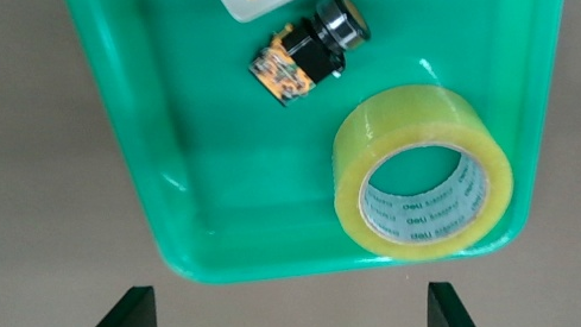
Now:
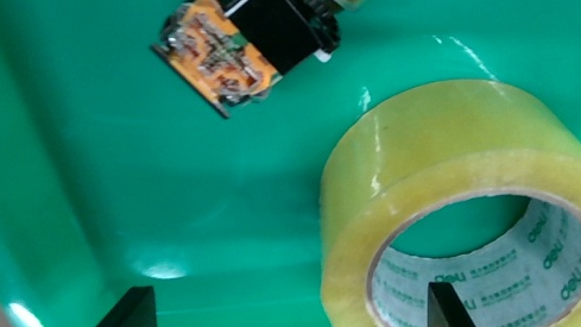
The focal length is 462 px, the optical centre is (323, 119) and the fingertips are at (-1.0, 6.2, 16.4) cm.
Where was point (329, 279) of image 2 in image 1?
[338, 195]
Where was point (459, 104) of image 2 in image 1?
[410, 98]
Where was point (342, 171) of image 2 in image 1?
[346, 136]
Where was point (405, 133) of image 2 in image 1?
[380, 114]
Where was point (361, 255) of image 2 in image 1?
[357, 180]
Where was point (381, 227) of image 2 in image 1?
[367, 163]
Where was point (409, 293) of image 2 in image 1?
[386, 213]
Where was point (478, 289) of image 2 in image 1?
[428, 211]
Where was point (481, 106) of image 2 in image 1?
[422, 99]
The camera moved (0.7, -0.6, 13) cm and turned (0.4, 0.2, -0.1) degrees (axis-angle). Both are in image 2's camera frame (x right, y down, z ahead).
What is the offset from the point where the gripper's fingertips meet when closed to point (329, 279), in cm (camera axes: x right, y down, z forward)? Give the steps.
In image 1: (338, 195)
Lens distortion: small
Corrected for the turn = (338, 195) rotated by (-0.4, -0.2, 0.1) degrees = (336, 198)
Parallax in y = 198 − 279 = -81 px
Pixels from centre = 198 − 119 = 79 px
Depth = (focal length × move down − pixels from centre × move ahead) ÷ parallax = (462 × (-0.6) − 79 × 13) ÷ (-81) = (-277.2 − 1027) ÷ (-81) = -1304.2 ÷ (-81) = 16.1 cm
Right of the camera = (x − centre x) × depth ÷ focal length = (329 − 323) × 16.1 ÷ 462 = 0.2 cm
Down from the camera = (y − centre y) × depth ÷ focal length = (279 − 119) × 16.1 ÷ 462 = 5.6 cm
Offset = (right, down, depth) − fingertips = (0.2, 5.6, 16.1) − (-1.0, 6.2, 16.4) = (1.2, -0.6, -0.3) cm
Between the fingers? yes
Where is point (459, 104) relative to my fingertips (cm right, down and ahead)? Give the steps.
In image 1: (410, 98)
Lens distortion: small
Corrected for the turn = (410, 98) rotated by (-0.4, -0.2, 0.1) degrees = (408, 101)
Parallax in x = 408 − 459 = -51 px
Pixels from centre = 408 − 323 = 85 px
Depth = (focal length × move right − pixels from centre × move ahead) ÷ parallax = (462 × 0.7 − 85 × 13) ÷ (-51) = (323.4 − 1105) ÷ (-51) = -781.6 ÷ (-51) = 15.3 cm
Right of the camera = (x − centre x) × depth ÷ focal length = (459 − 323) × 15.3 ÷ 462 = 4.5 cm
Down from the camera = (y − centre y) × depth ÷ focal length = (104 − 119) × 15.3 ÷ 462 = -0.5 cm
Offset = (right, down, depth) − fingertips = (4.5, -0.5, 15.3) − (-1.0, 6.2, 16.4) = (5.5, -6.7, -1.1) cm
Between the fingers? no
